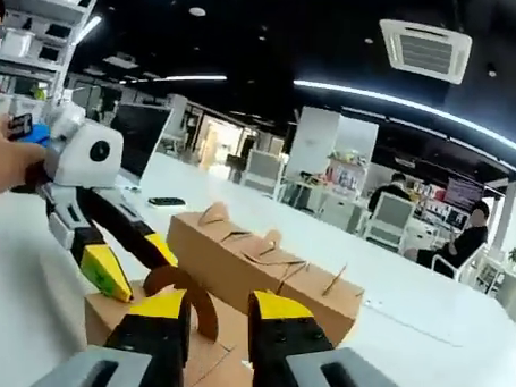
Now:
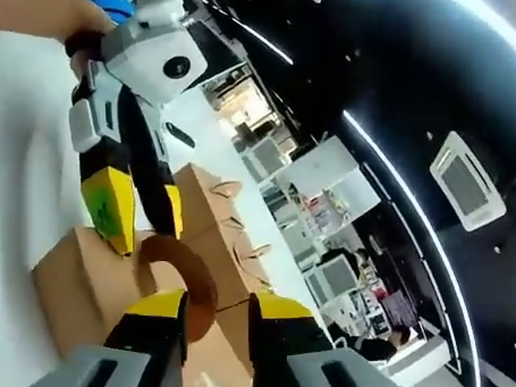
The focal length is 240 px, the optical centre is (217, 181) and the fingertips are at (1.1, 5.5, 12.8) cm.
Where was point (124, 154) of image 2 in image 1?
[95, 232]
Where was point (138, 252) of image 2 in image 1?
[143, 293]
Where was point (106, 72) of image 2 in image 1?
[57, 186]
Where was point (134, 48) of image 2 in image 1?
[62, 158]
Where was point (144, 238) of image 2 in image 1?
[144, 281]
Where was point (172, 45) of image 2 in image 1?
[85, 139]
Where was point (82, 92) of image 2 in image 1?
[49, 210]
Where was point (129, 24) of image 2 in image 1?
[51, 143]
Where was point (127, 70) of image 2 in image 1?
[70, 176]
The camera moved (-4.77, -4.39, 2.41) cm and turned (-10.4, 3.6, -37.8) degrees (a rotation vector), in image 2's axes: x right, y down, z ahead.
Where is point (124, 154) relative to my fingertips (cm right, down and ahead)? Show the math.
In image 1: (95, 232)
Lens distortion: too large to triangulate
Depth by eye: about 14.2 cm
Right of the camera: about -5.9 cm
Down from the camera: about -1.6 cm
Offset = (right, down, depth) - fingertips = (-5.9, -1.6, 14.2) - (1.1, 5.5, 12.8) = (-7.0, -7.1, 1.4) cm
Would closing now pinch that exact spot? no
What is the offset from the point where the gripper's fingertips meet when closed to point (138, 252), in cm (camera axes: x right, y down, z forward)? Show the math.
In image 1: (143, 293)
Lens distortion: large, but it mostly cancels out here
Without the rotation = (143, 293) rotated by (10.4, -3.6, 37.8) degrees = (92, 178)
Parallax in y = 178 - 252 = -74 px
Pixels from centre = 178 - 181 = -3 px
Depth = (focal length * move down - pixels from centre * move ahead) / parallax = (240 * (-4.39) - (-3) * 2.41) / (-74) = (-1053.6 - (-7.23)) / (-74) = -1046.37 / (-74) = 14.1 cm
Right of the camera: about -5.0 cm
Down from the camera: about 4.5 cm
Offset = (right, down, depth) - fingertips = (-5.0, 4.5, 14.1) - (1.1, 5.5, 12.8) = (-6.1, -1.0, 1.3) cm
Would closing now pinch that exact spot? no
